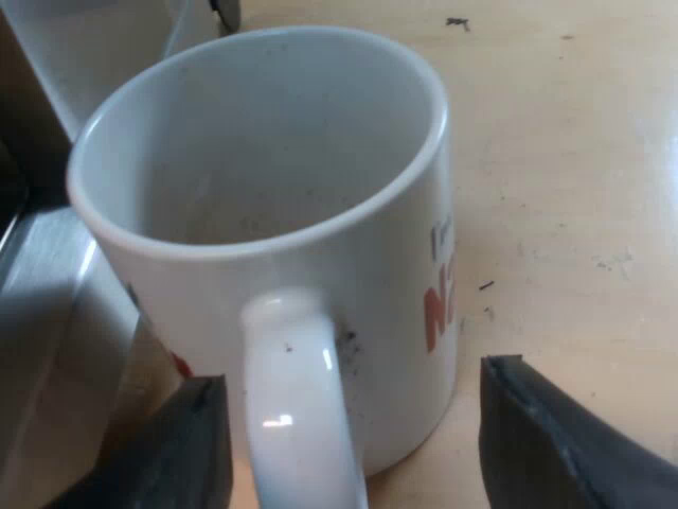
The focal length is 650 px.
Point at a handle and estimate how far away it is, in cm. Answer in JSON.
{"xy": [302, 414], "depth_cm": 10.5}
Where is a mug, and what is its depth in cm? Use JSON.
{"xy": [265, 159], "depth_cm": 18.2}
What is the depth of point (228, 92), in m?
0.17
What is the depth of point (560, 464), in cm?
8.4
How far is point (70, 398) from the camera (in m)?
0.16
